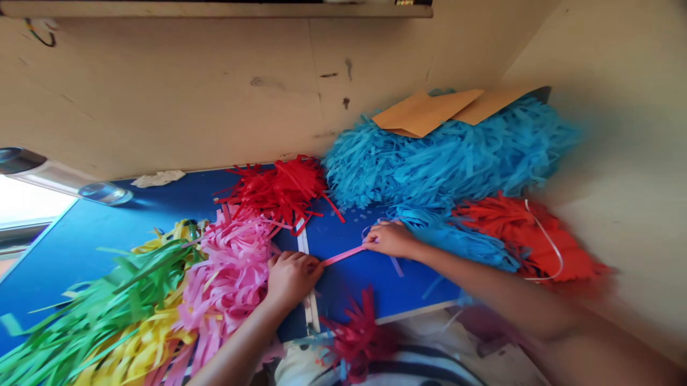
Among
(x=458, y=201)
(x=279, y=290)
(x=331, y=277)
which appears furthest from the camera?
(x=458, y=201)

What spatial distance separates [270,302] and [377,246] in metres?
0.218

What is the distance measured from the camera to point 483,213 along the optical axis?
0.417 m

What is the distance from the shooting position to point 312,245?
15.61 inches

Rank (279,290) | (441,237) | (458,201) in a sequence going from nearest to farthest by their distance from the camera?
(279,290)
(441,237)
(458,201)

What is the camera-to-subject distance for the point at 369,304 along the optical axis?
12.27 inches

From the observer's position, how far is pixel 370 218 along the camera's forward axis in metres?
0.441

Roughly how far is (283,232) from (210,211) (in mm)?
224

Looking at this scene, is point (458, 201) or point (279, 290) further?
point (458, 201)

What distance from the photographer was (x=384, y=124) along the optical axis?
1.322 feet

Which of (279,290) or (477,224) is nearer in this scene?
(279,290)

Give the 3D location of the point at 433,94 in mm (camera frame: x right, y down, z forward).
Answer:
(233, -354, 459)

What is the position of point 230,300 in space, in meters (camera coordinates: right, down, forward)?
(-0.205, 0.249, 0.295)

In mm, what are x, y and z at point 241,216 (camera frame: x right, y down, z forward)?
(-268, 79, 426)

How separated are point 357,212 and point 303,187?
0.168 meters

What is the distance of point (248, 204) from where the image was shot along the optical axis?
440mm

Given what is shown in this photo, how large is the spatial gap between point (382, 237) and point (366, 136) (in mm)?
306

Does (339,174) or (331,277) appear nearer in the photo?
(331,277)

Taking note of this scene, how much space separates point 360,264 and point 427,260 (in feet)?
0.438

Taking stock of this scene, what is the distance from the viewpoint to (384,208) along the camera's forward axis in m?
0.452

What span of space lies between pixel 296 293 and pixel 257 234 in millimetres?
175

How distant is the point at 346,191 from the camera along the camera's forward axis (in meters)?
0.461

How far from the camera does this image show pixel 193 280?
30.4 centimetres
